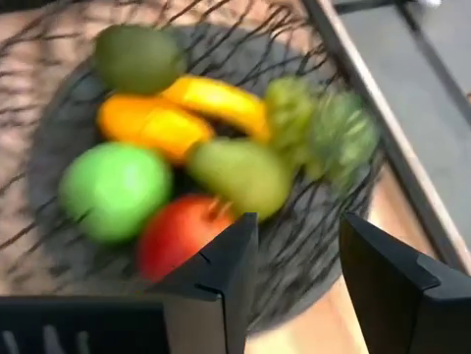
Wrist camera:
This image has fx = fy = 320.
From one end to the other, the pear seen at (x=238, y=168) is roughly 8.3 centimetres.
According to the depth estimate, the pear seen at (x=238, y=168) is 25.1 centimetres from the camera.
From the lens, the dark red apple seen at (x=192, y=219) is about 23.7 centimetres away.
